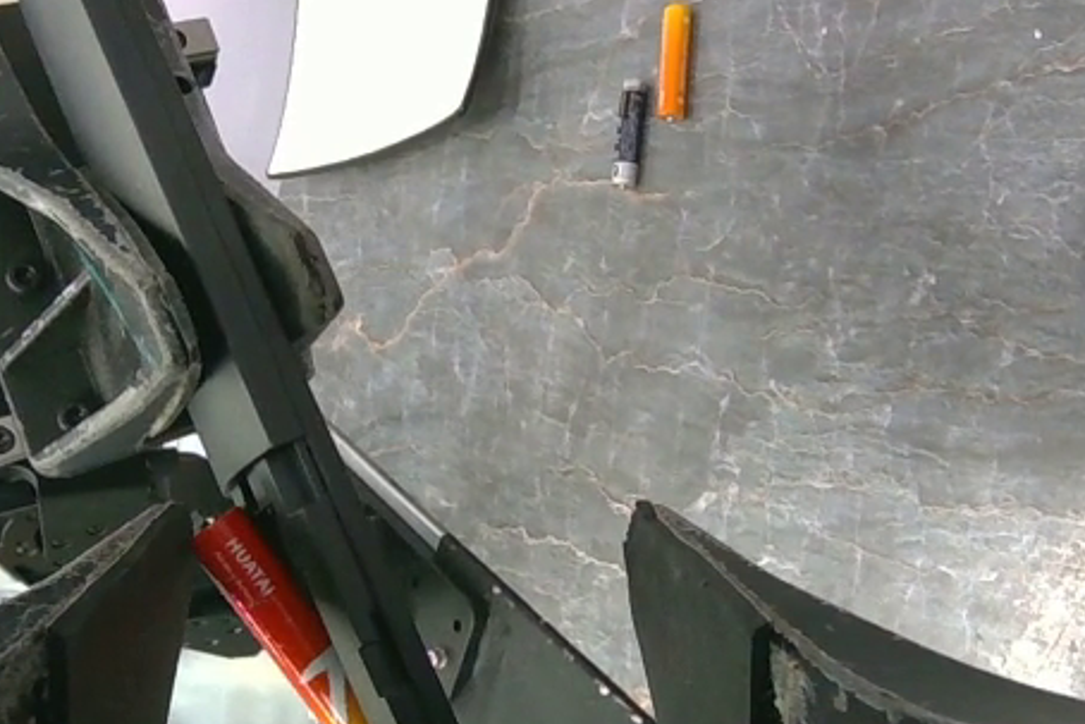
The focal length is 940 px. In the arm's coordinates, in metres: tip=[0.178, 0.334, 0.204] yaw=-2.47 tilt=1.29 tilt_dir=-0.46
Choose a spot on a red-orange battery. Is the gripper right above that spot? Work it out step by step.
Red-orange battery: pixel (268, 600)
Going straight down, the gripper lands at: (407, 526)
Gap right in the picture ≈ -0.006 m
Gap up in the picture ≈ -0.011 m
Picture right, in the arm's axes = (cos(yaw), sin(yaw)) = (cos(-2.47), sin(-2.47)) = (-0.783, -0.622)
Picture up, in the arm's axes = (-sin(yaw), cos(yaw)) = (0.622, -0.783)
Move = gap right × picture right + gap up × picture up = -0.006 × (-0.783, -0.622) + (-0.011) × (0.622, -0.783) = (-0.002, 0.012) m
New position = tip + move = (0.178, 0.334) + (-0.002, 0.012) = (0.176, 0.346) m
Distance to move = √((-0.002)² + 0.012²) = 0.012 m
Lined up (within 0.02 m)? 0.012 < 0.02, so yes
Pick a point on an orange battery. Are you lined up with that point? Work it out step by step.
Orange battery: pixel (672, 89)
Going straight down, the gripper lands at: (407, 526)
Gap right in the picture ≈ -0.090 m (as if seen from straight overhead; perspective puts the point's pixel right of the landing spot)
Gap up in the picture ≈ 0.173 m
Picture right, in the arm's axes = (cos(yaw), sin(yaw)) = (cos(-2.47), sin(-2.47)) = (-0.783, -0.622)
Picture up, in the arm's axes = (-sin(yaw), cos(yaw)) = (0.622, -0.783)
Move = gap right × picture right + gap up × picture up = -0.090 × (-0.783, -0.622) + 0.173 × (0.622, -0.783) = (0.178, -0.079) m
New position = tip + move = (0.178, 0.334) + (0.178, -0.079) = (0.356, 0.255) m
Distance to move = √(0.178² + (-0.079)²) = 0.195 m
Lined up (within 0.02 m)? 0.195 ≥ 0.02, so no
